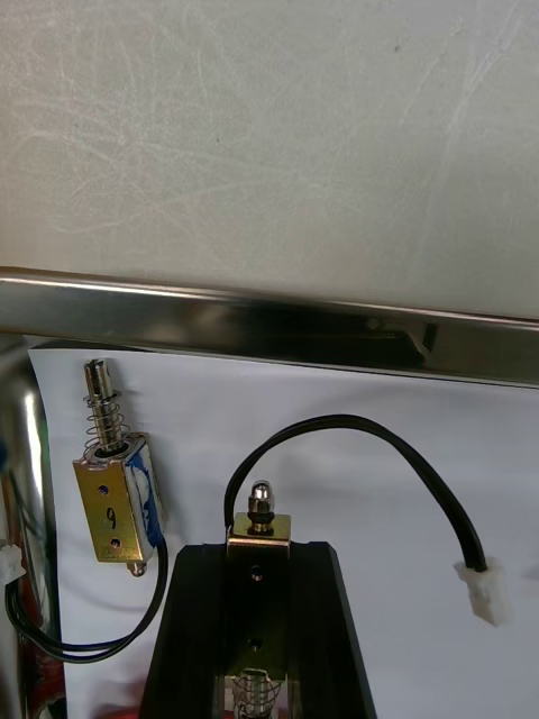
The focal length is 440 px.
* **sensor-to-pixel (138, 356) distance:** 11.1 cm
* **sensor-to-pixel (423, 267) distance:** 10.4 cm
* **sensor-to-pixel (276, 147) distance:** 9.7 cm
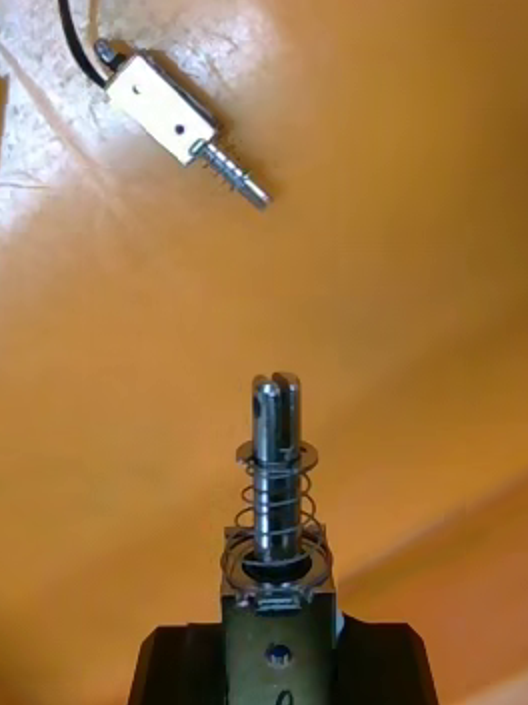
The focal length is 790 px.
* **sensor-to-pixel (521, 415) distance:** 25.0 cm
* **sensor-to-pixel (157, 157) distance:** 22.1 cm
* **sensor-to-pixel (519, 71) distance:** 20.8 cm
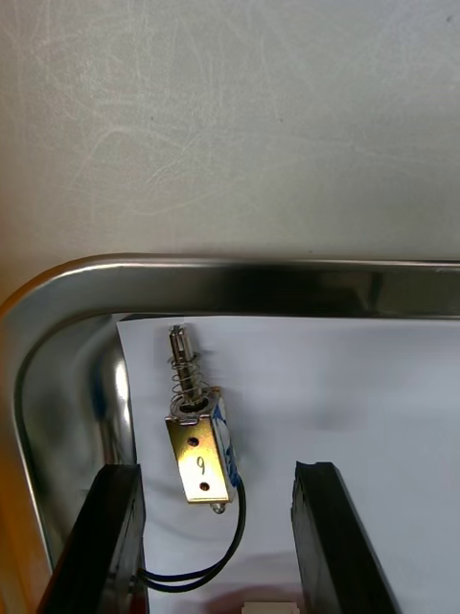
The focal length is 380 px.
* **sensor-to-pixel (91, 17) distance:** 8.5 cm
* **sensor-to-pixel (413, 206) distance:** 9.6 cm
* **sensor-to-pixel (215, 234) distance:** 10.0 cm
